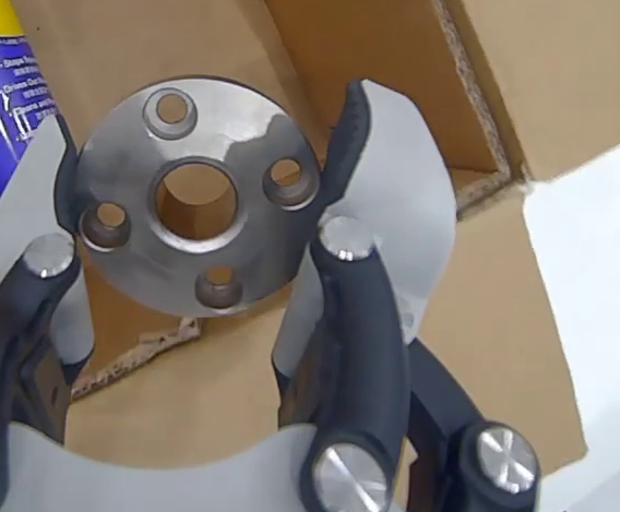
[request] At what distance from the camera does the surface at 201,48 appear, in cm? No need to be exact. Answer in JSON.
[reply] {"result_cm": 32}
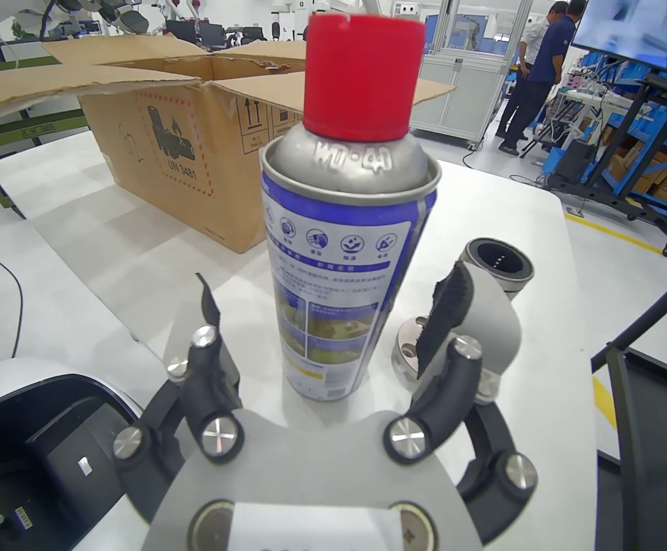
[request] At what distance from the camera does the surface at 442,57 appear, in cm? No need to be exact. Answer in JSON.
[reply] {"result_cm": 267}
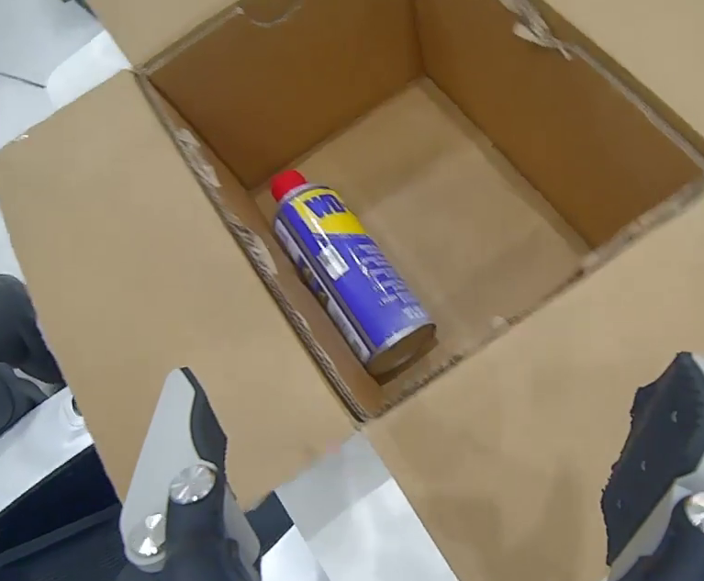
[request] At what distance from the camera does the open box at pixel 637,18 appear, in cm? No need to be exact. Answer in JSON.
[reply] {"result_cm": 24}
